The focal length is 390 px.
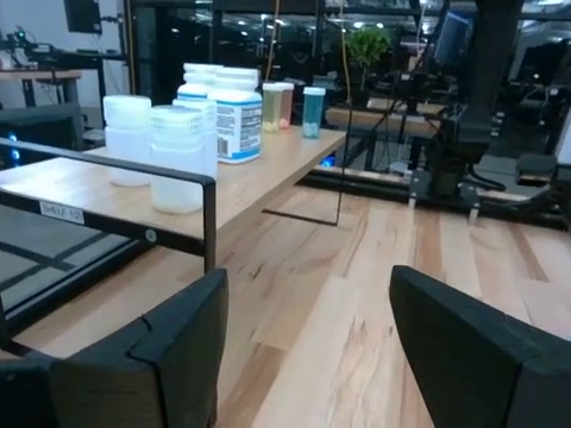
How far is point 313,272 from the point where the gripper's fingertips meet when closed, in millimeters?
366

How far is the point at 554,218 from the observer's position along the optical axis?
67.3 centimetres

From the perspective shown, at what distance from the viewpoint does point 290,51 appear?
380.0cm

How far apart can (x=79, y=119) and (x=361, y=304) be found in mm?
3771

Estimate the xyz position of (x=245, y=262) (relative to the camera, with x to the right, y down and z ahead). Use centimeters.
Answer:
(-5.1, 6.1, 48.3)

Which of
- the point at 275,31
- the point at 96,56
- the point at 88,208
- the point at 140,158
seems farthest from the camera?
the point at 275,31

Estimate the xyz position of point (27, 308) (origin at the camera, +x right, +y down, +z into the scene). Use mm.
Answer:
(-239, 88, 346)

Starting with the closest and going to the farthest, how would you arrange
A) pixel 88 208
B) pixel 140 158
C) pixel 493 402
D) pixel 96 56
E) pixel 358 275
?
pixel 493 402, pixel 88 208, pixel 140 158, pixel 358 275, pixel 96 56

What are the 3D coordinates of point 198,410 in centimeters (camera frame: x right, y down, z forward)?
(-1.8, 4.1, 7.8)

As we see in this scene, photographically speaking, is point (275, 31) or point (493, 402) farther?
point (275, 31)

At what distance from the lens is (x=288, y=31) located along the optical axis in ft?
12.305

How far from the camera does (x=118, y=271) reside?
441 mm

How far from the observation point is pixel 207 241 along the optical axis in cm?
20.5

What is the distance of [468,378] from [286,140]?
1.387 ft

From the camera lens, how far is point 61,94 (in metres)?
3.396

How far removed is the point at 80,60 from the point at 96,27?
33.5cm

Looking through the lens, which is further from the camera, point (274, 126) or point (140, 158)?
point (274, 126)

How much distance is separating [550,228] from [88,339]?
0.717 meters

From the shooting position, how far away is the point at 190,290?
0.087 m

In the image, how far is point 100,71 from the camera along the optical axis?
3639 mm

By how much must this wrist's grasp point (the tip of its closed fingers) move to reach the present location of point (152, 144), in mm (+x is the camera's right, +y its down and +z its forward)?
(-86, -62, 117)

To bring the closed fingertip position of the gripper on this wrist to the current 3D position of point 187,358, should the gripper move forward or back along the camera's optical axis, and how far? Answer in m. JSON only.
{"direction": "back", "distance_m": 0.039}

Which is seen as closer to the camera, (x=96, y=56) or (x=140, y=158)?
(x=140, y=158)

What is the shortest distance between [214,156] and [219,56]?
413.1 cm

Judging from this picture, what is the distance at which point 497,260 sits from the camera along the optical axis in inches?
21.33

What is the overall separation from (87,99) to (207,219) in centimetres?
416.3

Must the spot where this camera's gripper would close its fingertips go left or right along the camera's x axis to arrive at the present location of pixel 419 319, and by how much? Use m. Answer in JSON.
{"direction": "right", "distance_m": 0.024}
